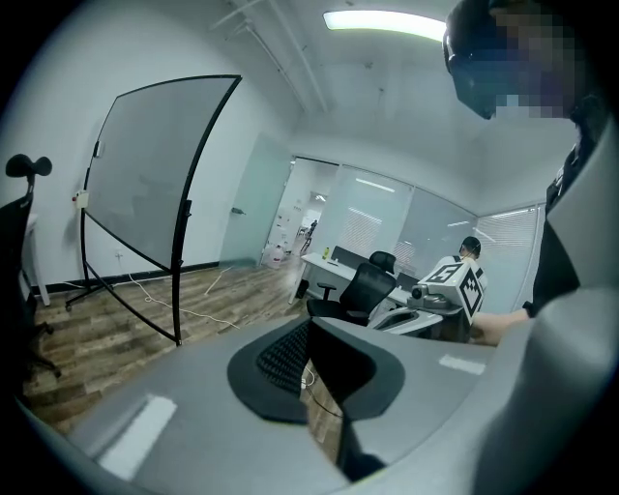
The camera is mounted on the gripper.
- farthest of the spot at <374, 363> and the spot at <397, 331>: The spot at <397, 331>
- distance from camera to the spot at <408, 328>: 0.14 m
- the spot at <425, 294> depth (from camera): 0.19 m
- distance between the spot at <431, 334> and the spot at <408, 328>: 0.04 m
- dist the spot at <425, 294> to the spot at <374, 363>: 0.20 m
